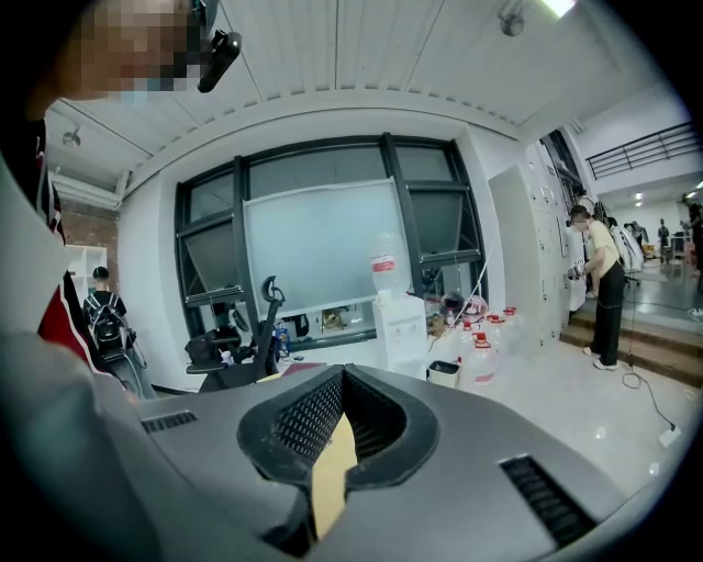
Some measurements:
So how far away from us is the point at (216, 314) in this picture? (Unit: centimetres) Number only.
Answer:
158.0
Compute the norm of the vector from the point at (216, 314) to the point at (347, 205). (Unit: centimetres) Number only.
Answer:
186.8
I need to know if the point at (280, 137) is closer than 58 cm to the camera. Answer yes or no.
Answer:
no
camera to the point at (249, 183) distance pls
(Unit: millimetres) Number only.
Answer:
1526
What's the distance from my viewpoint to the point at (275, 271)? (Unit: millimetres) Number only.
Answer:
1546
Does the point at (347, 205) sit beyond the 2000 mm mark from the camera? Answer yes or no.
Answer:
no
